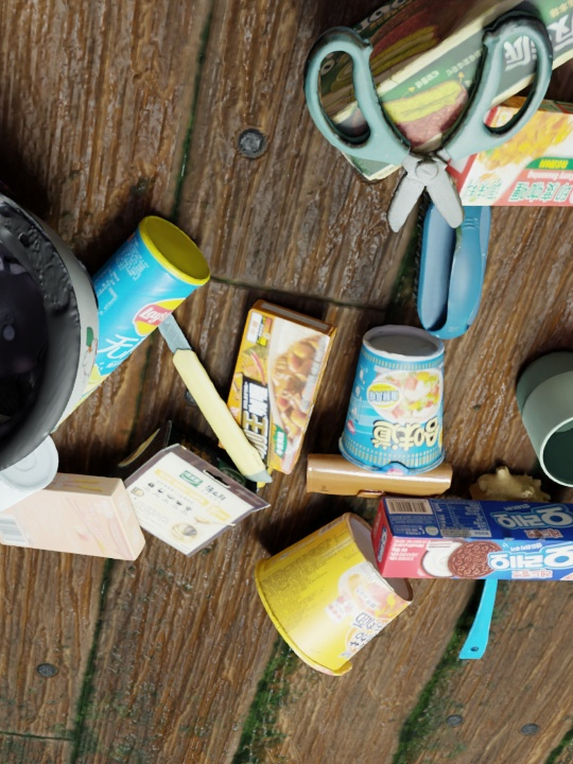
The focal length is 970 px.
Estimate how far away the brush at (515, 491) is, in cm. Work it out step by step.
Edge pixels: (537, 478), (460, 660)
True span parallel to the image plane ≈ 20.5 cm
Apparent span = sqrt((537 - 460)^2 + (660 - 478)^2) = 198 px
Depth = focal length * true span / apparent span = 970 * 20.5 / 198 = 100.4 cm
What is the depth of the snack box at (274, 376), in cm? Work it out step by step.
Edge pixels: (308, 316), (268, 468)
True span parallel to the image plane ≈ 14.2 cm
Apparent span = sqrt((308 - 268)^2 + (468 - 316)^2) = 157 px
Depth = focal length * true span / apparent span = 970 * 14.2 / 157 = 87.7 cm
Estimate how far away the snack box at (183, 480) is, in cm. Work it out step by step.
Edge pixels: (135, 449), (225, 532)
True span parallel to the image plane ≈ 11.7 cm
Apparent span = sqrt((225 - 135)^2 + (532 - 449)^2) = 122 px
Depth = focal length * true span / apparent span = 970 * 11.7 / 122 = 93.0 cm
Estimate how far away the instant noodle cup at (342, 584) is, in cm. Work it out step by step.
Edge pixels: (269, 557), (348, 671)
True span parallel to the image plane ≈ 13.9 cm
Apparent span = sqrt((348 - 269)^2 + (671 - 557)^2) = 139 px
Depth = focal length * true span / apparent span = 970 * 13.9 / 139 = 97.0 cm
